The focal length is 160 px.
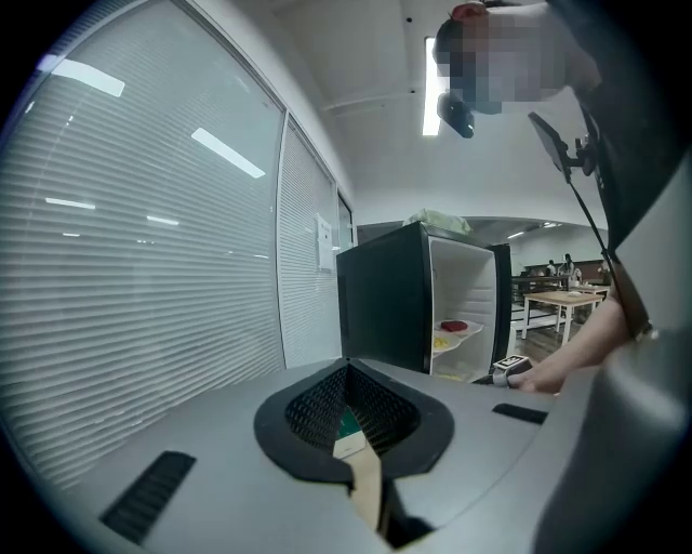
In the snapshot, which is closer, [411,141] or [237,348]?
[237,348]

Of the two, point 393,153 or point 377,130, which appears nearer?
point 377,130

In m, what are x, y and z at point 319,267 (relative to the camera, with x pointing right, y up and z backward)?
(-0.214, 0.092, -1.357)

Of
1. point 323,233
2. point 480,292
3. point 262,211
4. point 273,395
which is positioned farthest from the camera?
point 323,233

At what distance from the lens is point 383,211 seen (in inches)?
108.54

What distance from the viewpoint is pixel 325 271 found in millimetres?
1487

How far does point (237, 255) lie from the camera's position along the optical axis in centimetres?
60.0

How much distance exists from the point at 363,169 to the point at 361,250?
3125 mm

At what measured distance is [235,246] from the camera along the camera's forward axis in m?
0.59

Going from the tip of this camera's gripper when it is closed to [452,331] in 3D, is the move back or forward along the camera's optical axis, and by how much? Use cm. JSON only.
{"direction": "forward", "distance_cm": 30.1}

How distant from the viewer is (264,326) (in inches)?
28.35

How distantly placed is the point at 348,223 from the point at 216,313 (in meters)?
2.53

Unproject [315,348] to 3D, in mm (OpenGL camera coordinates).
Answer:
(-227, -534, -1179)

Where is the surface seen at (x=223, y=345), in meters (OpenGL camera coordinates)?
(-0.449, -0.247, -0.499)

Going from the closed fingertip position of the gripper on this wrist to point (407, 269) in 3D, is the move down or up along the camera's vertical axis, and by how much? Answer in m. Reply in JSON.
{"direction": "up", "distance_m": 0.068}

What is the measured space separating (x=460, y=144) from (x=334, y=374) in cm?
392.4

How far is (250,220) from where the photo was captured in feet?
2.19

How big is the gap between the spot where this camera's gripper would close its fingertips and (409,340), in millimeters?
197

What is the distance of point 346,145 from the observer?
243.9 centimetres

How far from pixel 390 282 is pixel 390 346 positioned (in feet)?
0.43

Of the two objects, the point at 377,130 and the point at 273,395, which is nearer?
the point at 273,395

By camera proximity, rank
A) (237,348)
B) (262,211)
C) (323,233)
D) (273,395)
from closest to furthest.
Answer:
(273,395) → (237,348) → (262,211) → (323,233)

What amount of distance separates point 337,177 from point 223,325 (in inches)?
82.57

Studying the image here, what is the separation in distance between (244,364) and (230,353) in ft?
0.30

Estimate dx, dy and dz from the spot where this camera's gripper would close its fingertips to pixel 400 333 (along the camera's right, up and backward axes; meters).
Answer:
(0.094, -0.048, -0.176)

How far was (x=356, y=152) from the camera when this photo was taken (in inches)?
102.29

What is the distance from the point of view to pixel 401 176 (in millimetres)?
2604
